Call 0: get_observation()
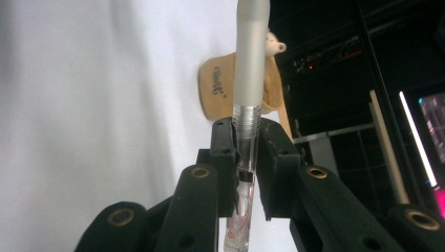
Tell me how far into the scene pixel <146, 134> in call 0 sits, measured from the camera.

Roughly 0.206 m.

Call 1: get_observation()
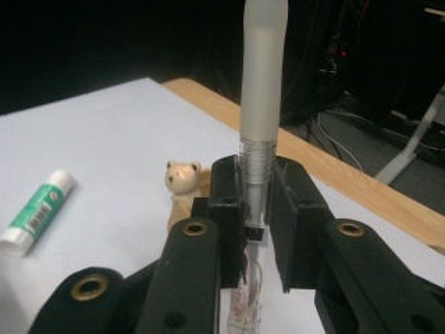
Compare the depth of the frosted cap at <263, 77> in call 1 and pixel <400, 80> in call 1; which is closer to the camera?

The frosted cap at <263, 77> in call 1 is in front.

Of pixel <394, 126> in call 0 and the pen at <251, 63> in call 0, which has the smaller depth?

Going with the pen at <251, 63> in call 0.

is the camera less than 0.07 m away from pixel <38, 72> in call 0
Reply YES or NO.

NO.

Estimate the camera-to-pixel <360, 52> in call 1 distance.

Approximately 1.809 m.

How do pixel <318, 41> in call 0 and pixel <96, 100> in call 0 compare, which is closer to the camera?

That would be pixel <96, 100> in call 0.

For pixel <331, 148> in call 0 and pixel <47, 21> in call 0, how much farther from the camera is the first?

1.447 m behind.

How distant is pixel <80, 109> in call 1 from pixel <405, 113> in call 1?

Estimated: 1.941 m.

